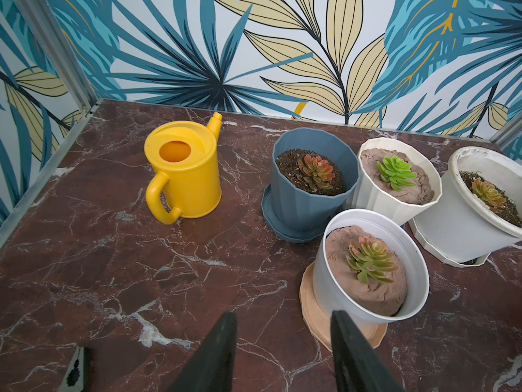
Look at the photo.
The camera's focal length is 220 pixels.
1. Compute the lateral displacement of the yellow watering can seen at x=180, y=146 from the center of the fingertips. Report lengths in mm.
left by 151 mm
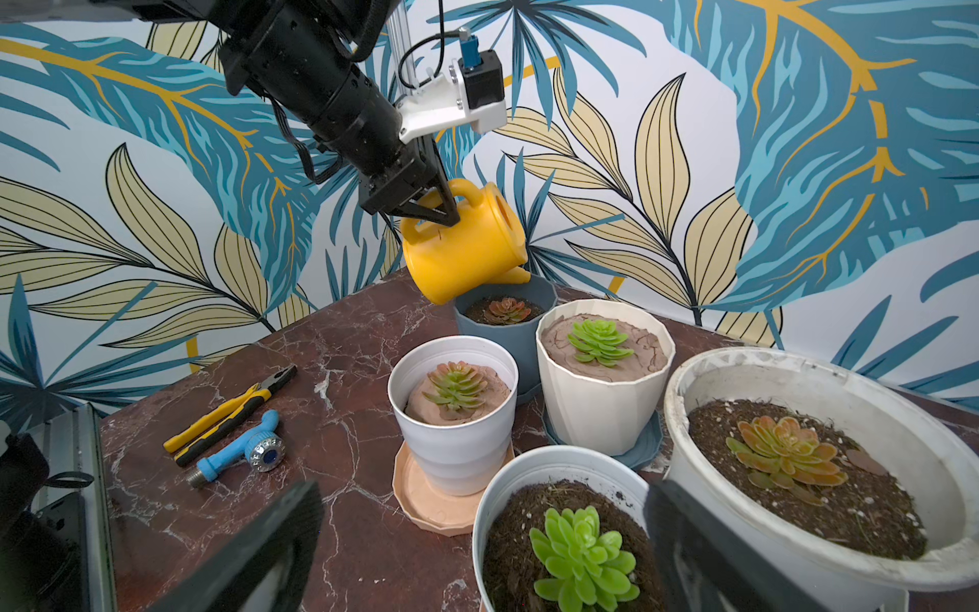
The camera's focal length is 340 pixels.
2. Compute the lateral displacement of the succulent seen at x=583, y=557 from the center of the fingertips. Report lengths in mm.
right by 60 mm
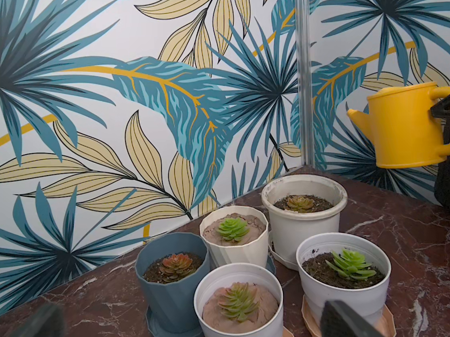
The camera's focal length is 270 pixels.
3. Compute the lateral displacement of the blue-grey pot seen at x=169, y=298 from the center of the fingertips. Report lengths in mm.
left by 36 mm
